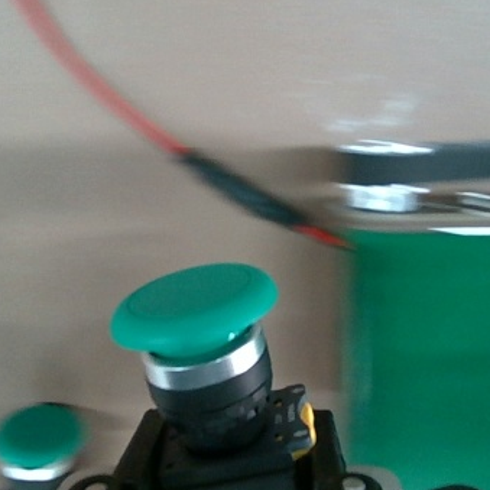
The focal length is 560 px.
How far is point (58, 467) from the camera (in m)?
0.26
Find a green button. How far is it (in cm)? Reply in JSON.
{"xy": [188, 312], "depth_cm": 13.6}
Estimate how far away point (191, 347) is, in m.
0.13
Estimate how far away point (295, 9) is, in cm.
22.5
